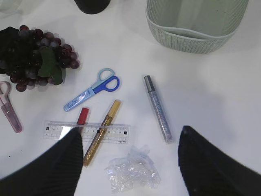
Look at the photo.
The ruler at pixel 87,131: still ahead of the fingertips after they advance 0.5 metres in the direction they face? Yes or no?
No
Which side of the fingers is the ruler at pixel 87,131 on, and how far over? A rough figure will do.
It comes to 7 centimetres to the left.
